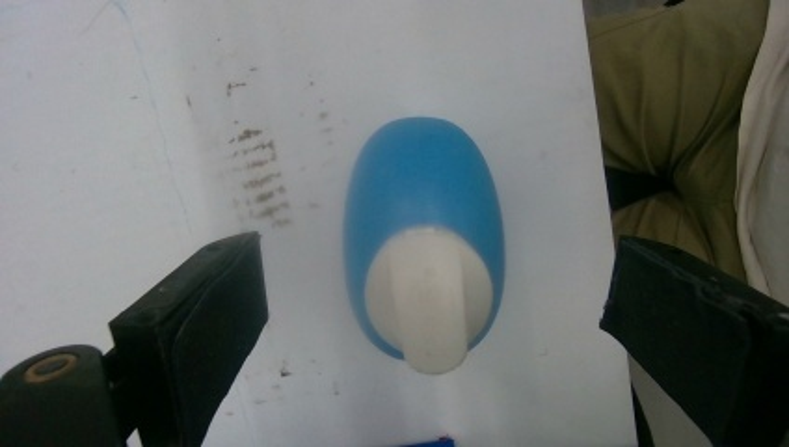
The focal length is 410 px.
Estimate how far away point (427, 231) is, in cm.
10.3
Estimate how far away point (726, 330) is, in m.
0.065
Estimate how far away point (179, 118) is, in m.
0.284
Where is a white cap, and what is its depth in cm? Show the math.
Position in the image: (428, 289)
Opposite edges: (383, 248), (472, 338)
Apparent size = √((472 − 383)² + (338 − 248)²) = 127 px
True size ≈ 3.1 cm
Depth = focal length × true size / apparent size = 410 × 3.1 / 127 = 10.0 cm
